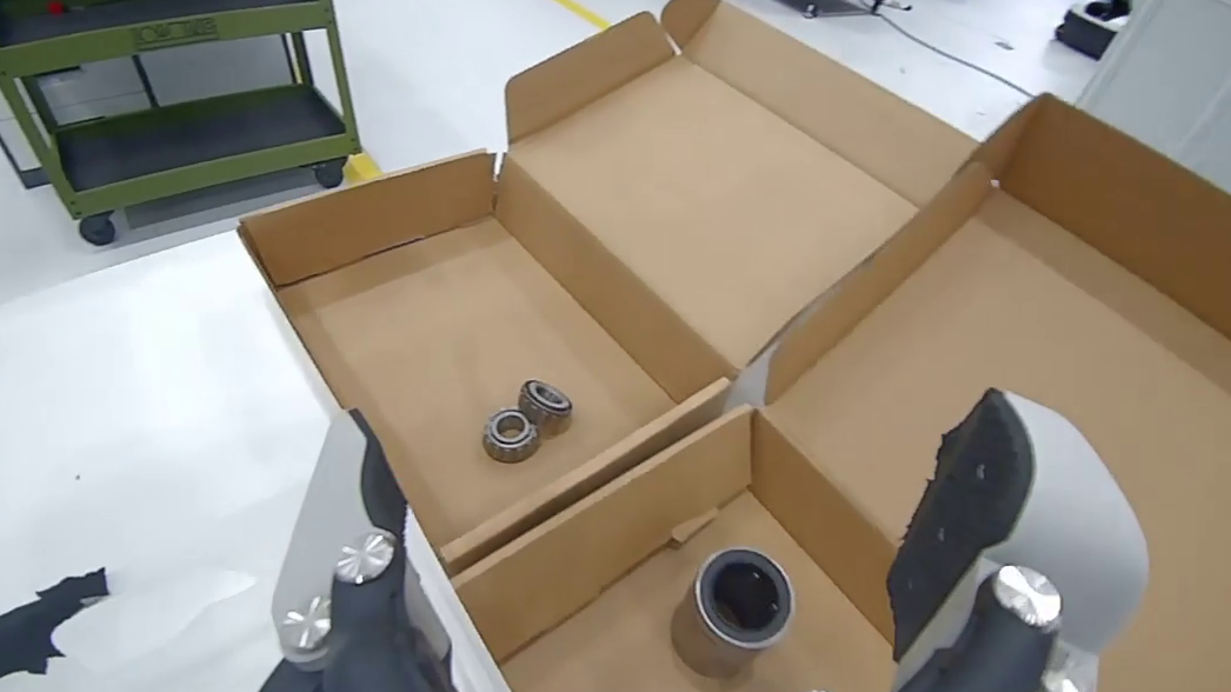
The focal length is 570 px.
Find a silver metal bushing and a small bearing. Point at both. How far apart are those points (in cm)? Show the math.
Silver metal bushing: at (711, 637), depth: about 26.8 cm
Small bearing: at (543, 404), depth: about 38.1 cm
Difference across the image: about 15.1 cm
Depth difference = 38.1 - 26.8 = 11.3 cm
Total distance = sqrt(difference across the image^2 + depth difference^2) = sqrt(15.1^2 + 11.3^2) = 18.9 cm
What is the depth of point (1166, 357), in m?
0.280
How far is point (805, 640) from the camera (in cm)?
32.9
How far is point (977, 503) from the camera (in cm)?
8.9
